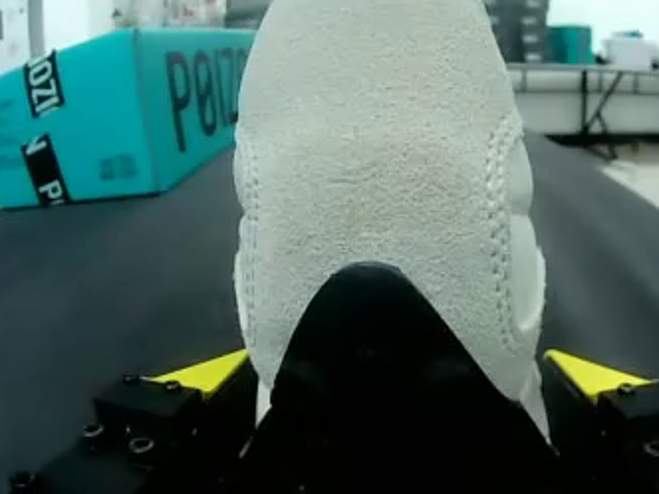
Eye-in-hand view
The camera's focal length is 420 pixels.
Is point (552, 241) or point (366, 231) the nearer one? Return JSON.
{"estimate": "point (366, 231)"}
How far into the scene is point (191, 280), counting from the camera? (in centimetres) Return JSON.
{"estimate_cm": 22.6}
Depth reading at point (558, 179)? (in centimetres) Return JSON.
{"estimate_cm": 29.5}
